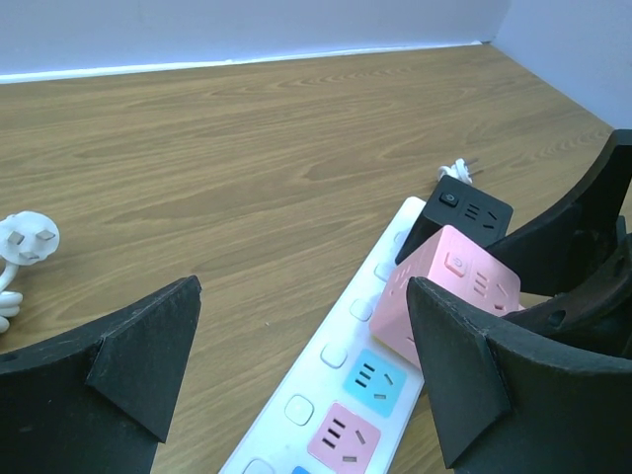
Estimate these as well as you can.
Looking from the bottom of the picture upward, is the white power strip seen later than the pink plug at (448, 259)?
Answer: no
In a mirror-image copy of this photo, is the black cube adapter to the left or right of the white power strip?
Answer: left
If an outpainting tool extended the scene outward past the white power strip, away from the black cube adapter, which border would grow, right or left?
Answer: left
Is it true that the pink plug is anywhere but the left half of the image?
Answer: yes
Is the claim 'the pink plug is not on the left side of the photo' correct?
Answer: yes
